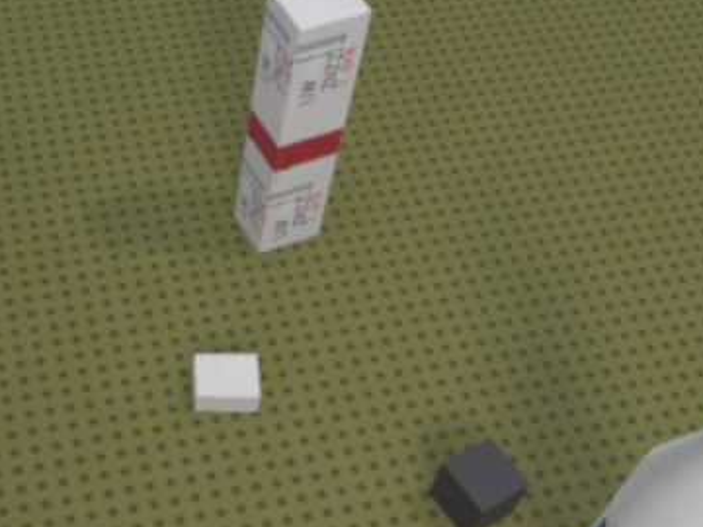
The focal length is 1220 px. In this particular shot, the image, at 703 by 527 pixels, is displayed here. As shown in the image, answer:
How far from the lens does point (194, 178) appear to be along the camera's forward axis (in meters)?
0.821

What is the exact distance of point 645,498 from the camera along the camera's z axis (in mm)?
558

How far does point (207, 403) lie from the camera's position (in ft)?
2.305

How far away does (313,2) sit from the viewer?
66.1cm

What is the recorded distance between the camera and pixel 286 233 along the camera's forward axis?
0.788m

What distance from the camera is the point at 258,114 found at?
724 mm
